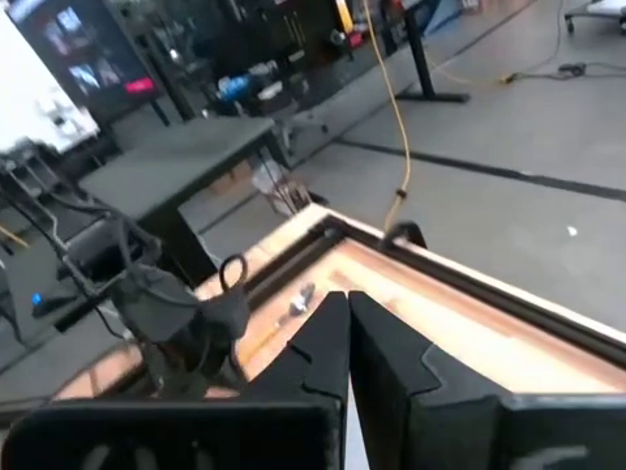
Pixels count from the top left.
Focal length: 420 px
[request] How much distance separates the camera from the point at (569, 159) in meters? Leave out the unit.
[reply] 2.10
[request] How much distance separates the camera from the point at (21, 45) in meters? Leave out the unit.
[reply] 2.58
[request] How much distance separates the camera from the point at (364, 148) in meters? Leave out the unit.
[reply] 3.18
[request] How much distance separates the camera from the point at (488, 196) in meters? Leave out the unit.
[reply] 2.13
[request] How much distance separates the camera from the point at (367, 184) in meters? Leave out the unit.
[reply] 2.72
